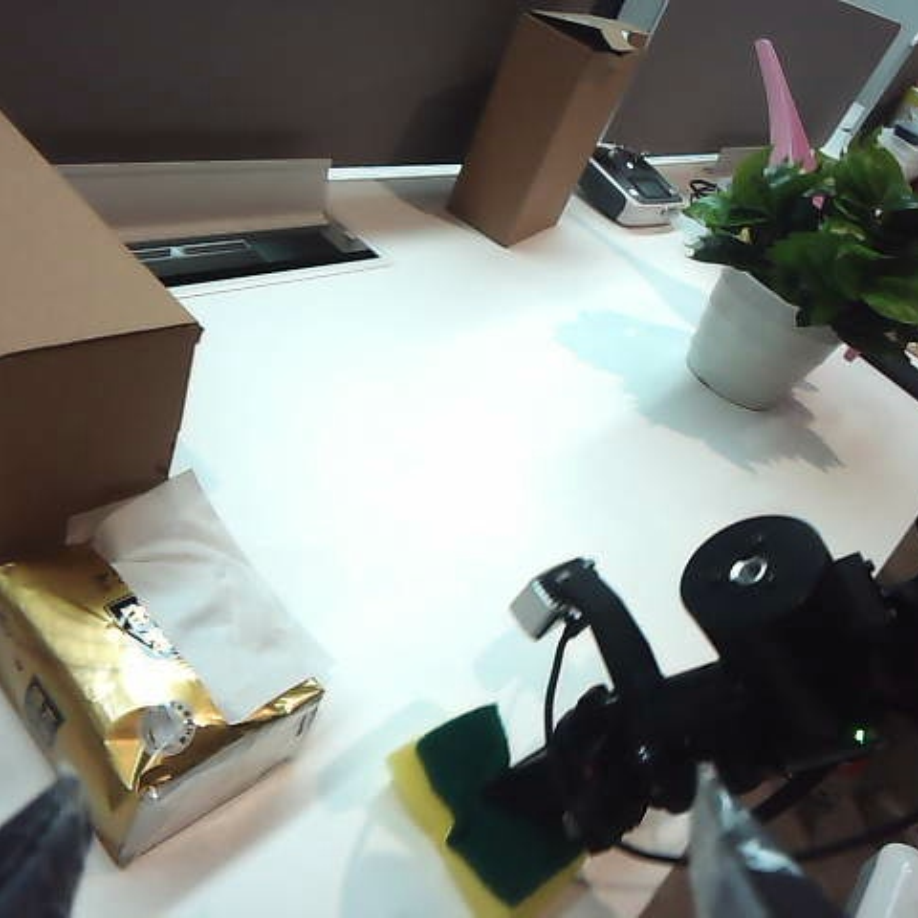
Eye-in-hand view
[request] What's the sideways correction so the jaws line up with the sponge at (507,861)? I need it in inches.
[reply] right 1.0 in
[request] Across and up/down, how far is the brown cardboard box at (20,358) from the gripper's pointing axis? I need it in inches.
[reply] left 6.7 in; down 2.0 in
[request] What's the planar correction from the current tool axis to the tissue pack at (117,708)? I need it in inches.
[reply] left 5.6 in; down 7.5 in
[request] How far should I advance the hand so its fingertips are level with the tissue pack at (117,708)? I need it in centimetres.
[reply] about 20.5 cm
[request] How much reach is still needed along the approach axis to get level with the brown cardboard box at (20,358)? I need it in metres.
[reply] about 0.250 m
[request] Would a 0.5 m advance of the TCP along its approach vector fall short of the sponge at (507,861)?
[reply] no
